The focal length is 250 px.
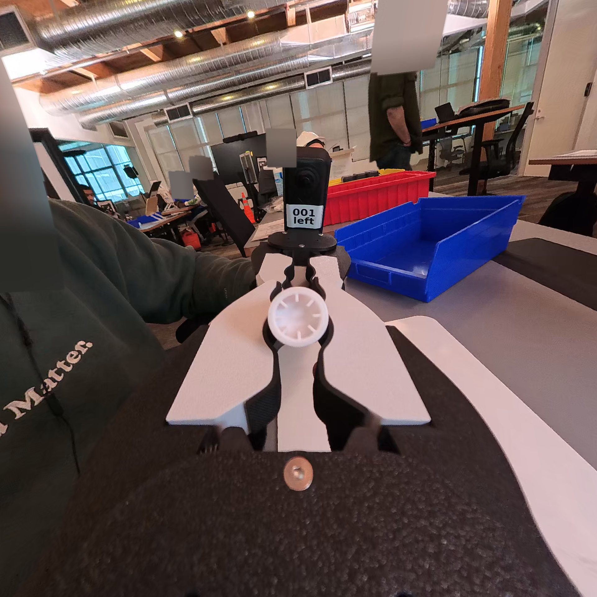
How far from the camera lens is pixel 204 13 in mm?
2721

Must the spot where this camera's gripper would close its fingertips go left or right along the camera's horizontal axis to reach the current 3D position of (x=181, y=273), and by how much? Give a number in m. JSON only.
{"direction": "left", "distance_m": 0.211}

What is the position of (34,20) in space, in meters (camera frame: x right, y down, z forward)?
(-2.820, -2.962, 2.674)

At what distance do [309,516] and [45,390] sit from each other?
28.7 centimetres

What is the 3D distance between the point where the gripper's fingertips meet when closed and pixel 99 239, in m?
0.336

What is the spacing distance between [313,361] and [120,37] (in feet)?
14.651

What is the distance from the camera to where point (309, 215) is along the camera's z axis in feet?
0.894

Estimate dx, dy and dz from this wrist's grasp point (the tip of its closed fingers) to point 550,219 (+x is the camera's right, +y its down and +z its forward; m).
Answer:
(1.957, -0.603, 1.798)

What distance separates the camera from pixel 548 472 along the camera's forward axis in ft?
0.596

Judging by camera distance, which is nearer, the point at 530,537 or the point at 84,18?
the point at 530,537

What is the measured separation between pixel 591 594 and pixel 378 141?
2.264m

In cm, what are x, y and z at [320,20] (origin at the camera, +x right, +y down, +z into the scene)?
(37.5, -469.2, 422.5)

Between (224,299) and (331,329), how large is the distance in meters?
0.368

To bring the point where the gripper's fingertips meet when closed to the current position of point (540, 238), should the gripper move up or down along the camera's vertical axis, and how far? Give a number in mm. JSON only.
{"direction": "up", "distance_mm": 118}

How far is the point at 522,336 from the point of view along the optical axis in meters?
0.300

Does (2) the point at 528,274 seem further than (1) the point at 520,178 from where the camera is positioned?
No

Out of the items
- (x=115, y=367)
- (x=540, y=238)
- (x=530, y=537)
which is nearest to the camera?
(x=530, y=537)

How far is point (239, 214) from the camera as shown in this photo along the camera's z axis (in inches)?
50.06

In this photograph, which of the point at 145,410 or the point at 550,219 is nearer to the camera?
the point at 145,410

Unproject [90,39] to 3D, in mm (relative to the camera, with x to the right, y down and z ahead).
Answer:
(-2323, -2896, 2796)

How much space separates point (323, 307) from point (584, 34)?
6.217 metres

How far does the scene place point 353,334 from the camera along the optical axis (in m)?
0.090

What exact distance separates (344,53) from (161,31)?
11.345ft

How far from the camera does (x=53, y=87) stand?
14.101 feet

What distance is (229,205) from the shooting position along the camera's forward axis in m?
1.204

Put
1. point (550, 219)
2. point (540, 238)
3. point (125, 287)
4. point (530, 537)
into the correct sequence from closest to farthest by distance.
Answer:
point (530, 537), point (125, 287), point (540, 238), point (550, 219)

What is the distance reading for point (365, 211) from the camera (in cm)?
84.7
